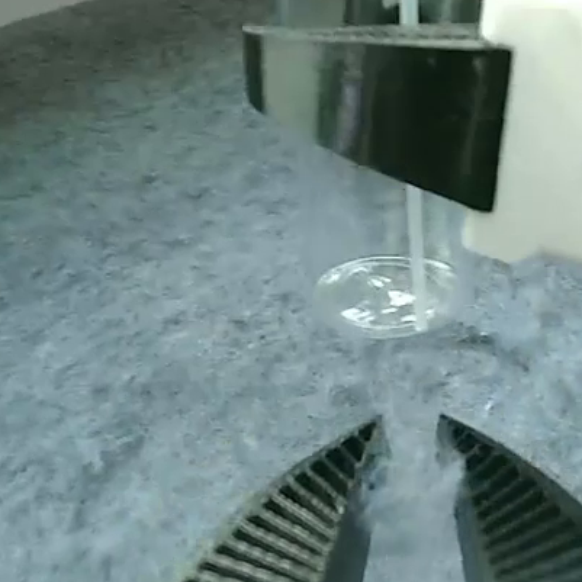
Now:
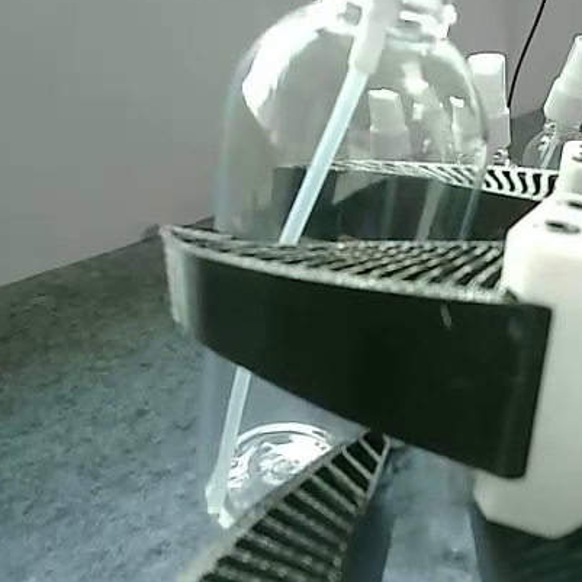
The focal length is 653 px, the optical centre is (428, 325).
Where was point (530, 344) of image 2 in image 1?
moved
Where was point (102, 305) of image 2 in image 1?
[92, 55]
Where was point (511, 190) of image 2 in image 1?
out of view
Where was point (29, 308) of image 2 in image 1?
[14, 57]
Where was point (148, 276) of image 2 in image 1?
[141, 21]
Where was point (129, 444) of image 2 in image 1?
[136, 211]
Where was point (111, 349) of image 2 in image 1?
[106, 105]
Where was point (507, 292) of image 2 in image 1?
moved
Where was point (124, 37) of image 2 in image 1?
out of view
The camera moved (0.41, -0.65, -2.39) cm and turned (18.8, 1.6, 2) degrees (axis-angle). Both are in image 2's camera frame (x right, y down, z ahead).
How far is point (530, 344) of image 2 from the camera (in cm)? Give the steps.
In image 1: it moved, so can't triangulate
Estimated depth ≈ 7.1 cm
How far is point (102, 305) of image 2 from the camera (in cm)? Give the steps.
In image 1: (92, 55)
Lens distortion: small
Corrected for the turn = (92, 55) rotated by (-18.8, -1.6, -2) degrees = (89, 292)
Parallax in x = 89 - 102 = -13 px
Pixels from centre = 89 - 428 = -339 px
Depth = (focal length * move right - pixels from centre * move ahead) / parallax = (653 * 0.41 - (-339) * (-2.39)) / (-13) = (267.73 - 810.21) / (-13) = -542.48 / (-13) = 41.7 cm
